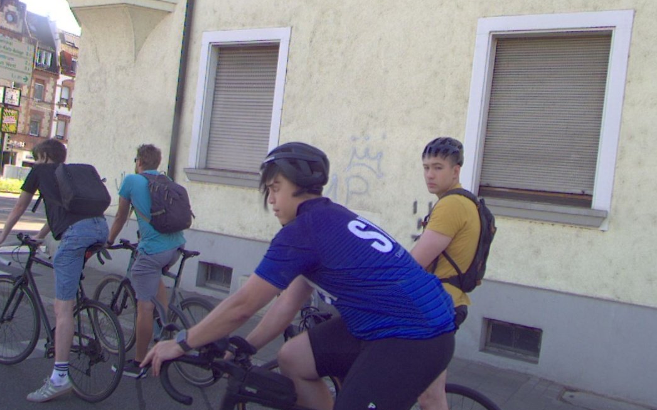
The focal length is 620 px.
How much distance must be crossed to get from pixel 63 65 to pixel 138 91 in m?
63.9

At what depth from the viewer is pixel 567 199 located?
21.4 ft

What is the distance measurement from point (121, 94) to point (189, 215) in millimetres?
5468

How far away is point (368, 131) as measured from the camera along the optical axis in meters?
7.49

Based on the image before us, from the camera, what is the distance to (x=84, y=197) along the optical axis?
4231mm

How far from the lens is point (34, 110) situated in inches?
2504

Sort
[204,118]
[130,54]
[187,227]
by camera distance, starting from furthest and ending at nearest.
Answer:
[130,54], [204,118], [187,227]

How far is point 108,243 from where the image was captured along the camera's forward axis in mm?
4379

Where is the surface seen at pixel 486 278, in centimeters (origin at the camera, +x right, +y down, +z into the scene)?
(83, 37, 330)

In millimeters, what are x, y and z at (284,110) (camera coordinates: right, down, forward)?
(-584, -1195, 8102)

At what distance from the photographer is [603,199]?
6183 millimetres

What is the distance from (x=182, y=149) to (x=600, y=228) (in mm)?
5653

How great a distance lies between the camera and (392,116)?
735 centimetres

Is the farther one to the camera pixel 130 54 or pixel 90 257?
pixel 130 54

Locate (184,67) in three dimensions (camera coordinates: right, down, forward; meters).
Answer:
(-2.09, -1.91, 8.86)

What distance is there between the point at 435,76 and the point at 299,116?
6.10 ft

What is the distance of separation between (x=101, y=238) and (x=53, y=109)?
223 feet

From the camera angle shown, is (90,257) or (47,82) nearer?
(90,257)

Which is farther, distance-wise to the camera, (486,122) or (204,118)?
(204,118)

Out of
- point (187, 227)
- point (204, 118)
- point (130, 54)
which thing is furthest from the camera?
point (130, 54)

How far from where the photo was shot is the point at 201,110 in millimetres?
8814

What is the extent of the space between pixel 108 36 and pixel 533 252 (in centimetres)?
714

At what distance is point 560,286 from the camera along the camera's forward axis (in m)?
6.33
